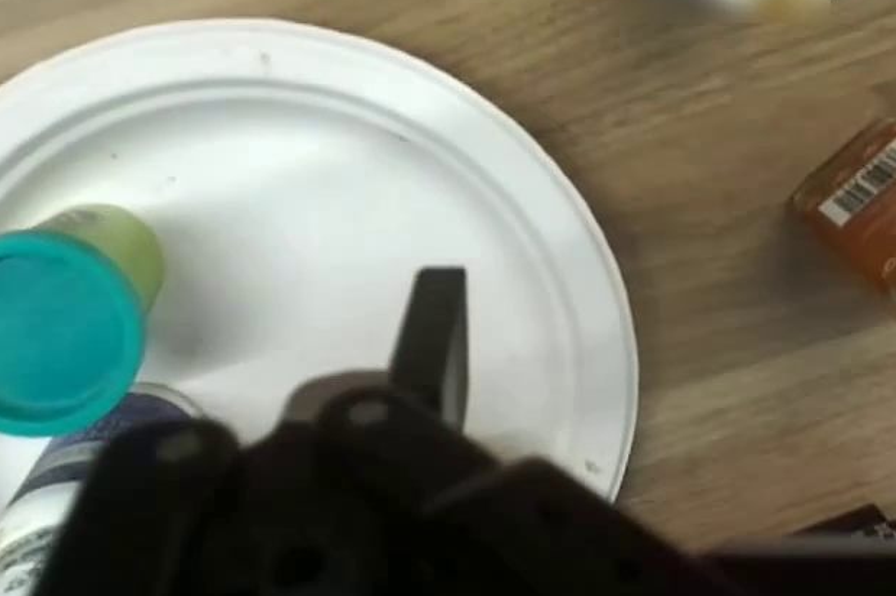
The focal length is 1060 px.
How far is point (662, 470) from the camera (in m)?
0.345
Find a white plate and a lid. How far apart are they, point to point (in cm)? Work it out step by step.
White plate: pixel (322, 169), depth: about 30.6 cm
Lid: pixel (32, 317), depth: about 25.6 cm
Difference across the image: about 6.9 cm
Depth difference = 30.6 - 25.6 = 5.0 cm
Total distance = sqrt(difference across the image^2 + depth difference^2) = sqrt(6.9^2 + 5.0^2) = 8.5 cm
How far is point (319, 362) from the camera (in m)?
0.321
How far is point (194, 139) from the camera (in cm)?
29.9
